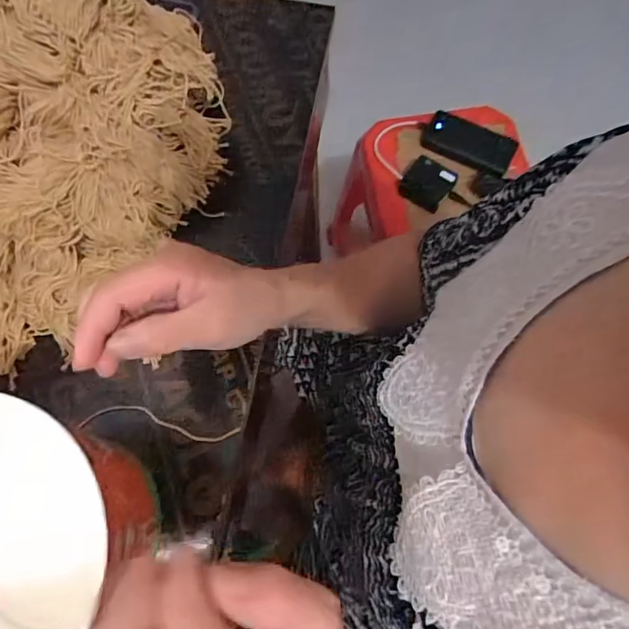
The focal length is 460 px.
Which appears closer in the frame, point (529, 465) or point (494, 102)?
point (529, 465)

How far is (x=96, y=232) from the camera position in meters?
0.365

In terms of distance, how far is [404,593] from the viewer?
0.847ft

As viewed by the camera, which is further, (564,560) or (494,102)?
(494,102)

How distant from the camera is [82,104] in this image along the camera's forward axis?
1.135 feet

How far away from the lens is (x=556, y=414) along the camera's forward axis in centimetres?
21.6

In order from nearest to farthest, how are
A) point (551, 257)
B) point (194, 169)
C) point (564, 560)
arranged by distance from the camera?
point (564, 560)
point (551, 257)
point (194, 169)

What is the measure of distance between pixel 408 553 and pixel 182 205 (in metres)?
0.311

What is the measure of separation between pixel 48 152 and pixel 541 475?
0.405 m

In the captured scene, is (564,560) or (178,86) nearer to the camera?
(564,560)

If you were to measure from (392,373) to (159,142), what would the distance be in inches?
10.08

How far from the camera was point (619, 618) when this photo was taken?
170 millimetres

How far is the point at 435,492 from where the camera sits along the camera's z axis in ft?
0.809

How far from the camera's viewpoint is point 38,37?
0.330m

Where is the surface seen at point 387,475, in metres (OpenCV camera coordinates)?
(0.050, 0.111, 0.315)

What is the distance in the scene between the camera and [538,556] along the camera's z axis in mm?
199

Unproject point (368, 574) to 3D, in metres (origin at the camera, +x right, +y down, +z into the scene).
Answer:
(0.035, 0.167, 0.294)

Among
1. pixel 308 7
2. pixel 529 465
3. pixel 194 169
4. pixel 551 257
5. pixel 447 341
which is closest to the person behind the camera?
pixel 529 465

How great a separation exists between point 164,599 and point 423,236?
34.1 centimetres

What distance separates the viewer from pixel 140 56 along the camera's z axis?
0.335 m

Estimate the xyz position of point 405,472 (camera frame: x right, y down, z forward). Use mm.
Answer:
(58, 101, 292)

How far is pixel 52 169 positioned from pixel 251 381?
0.231 metres

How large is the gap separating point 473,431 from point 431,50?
719 millimetres
